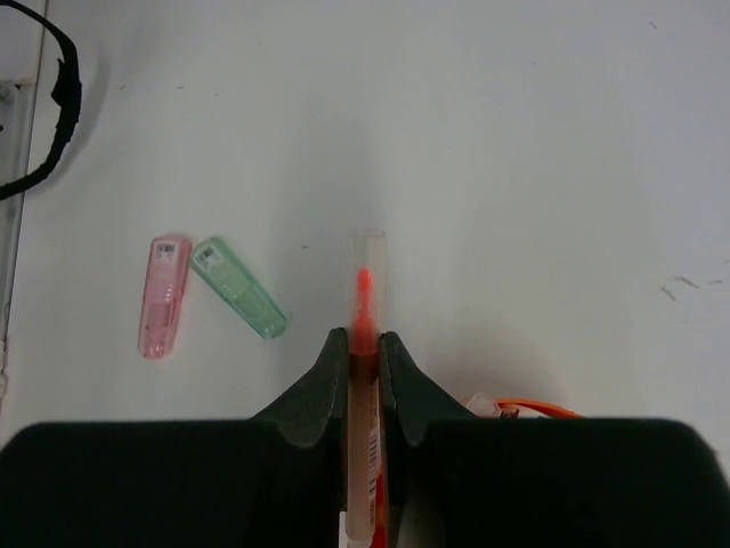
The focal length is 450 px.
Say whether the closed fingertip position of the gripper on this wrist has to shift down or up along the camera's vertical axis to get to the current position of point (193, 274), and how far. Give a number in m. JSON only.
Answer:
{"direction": "up", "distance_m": 0.025}

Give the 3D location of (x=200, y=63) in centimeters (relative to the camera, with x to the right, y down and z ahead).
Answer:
(-14.0, -17.5, 36.1)

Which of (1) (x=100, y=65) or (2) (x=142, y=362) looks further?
(1) (x=100, y=65)

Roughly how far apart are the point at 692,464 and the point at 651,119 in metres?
0.403

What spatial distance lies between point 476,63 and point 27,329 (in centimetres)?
39.0

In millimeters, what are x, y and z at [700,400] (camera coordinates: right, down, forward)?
(220, 81, 298)

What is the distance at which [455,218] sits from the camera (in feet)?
1.084

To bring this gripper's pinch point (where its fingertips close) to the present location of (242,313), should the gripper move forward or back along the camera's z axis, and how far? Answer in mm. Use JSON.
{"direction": "forward", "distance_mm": 154}

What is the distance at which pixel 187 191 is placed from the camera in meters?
0.333

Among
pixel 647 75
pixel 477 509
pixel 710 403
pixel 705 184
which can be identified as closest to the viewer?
pixel 477 509

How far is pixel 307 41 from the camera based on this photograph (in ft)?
1.209

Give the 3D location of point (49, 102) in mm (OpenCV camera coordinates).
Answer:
(-253, -138, 346)

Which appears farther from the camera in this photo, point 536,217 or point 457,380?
point 536,217

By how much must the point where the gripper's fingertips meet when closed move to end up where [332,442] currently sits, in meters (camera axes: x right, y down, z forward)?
(-0.004, 0.007, -0.070)

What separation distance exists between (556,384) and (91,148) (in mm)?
381

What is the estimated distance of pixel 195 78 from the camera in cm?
35.7

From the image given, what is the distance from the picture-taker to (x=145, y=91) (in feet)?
1.159

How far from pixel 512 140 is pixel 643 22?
6.59 inches

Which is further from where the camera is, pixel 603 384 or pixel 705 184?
pixel 705 184

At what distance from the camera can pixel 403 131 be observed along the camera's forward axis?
1.143 ft

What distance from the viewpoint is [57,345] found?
30.3 cm

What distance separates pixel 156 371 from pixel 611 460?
31.7cm

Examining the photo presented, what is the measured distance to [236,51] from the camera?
0.364m

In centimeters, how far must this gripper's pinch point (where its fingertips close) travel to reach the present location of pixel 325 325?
16.4

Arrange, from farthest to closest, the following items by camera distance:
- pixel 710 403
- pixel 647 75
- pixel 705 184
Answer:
pixel 647 75
pixel 705 184
pixel 710 403

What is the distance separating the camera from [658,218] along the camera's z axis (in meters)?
0.331

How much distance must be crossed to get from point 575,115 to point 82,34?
1.333ft
